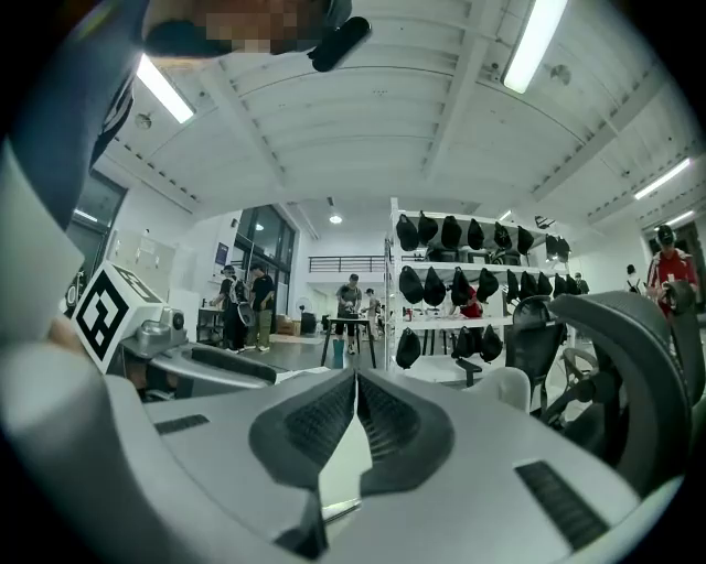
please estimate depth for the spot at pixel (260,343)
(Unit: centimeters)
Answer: About 316 cm
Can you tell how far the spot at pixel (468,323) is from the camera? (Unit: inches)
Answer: About 41 in
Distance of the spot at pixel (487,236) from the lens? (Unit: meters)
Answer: About 1.30 m
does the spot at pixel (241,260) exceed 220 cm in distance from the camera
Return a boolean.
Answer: True
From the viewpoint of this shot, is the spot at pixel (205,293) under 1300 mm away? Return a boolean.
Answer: False
